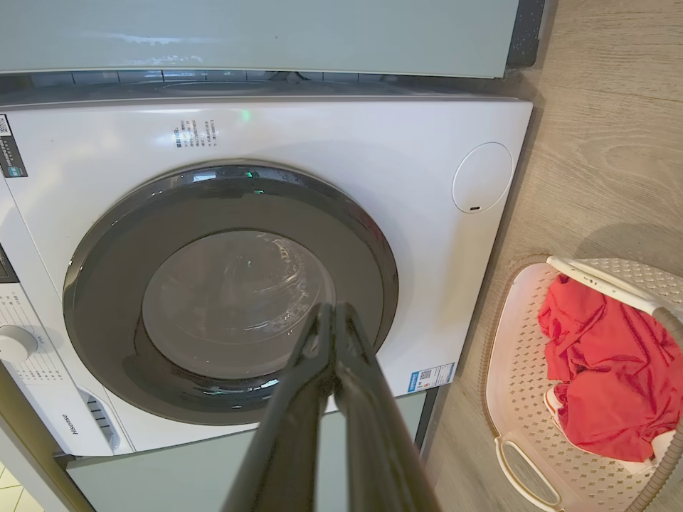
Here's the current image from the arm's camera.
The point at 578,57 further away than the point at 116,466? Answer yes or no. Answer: No
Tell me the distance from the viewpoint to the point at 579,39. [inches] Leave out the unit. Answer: 18.8
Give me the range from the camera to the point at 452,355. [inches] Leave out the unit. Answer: 30.2
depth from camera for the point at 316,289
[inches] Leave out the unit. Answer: 23.0
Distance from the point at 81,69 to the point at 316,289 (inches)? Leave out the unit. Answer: 16.5
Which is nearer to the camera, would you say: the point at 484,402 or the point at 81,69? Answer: point at 81,69
